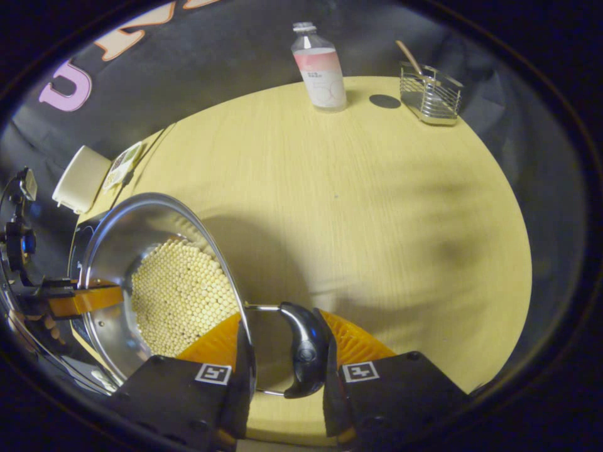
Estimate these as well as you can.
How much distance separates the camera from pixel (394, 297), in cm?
17.6 centimetres from the camera.

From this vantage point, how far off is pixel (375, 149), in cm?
About 24.3 centimetres from the camera.

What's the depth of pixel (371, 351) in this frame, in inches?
It's roughly 3.2 inches from the lens.

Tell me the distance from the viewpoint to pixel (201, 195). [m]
I'd estimate 0.271 metres.

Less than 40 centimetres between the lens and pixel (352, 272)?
Yes.

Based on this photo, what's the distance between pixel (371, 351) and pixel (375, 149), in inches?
approx 10.1 inches

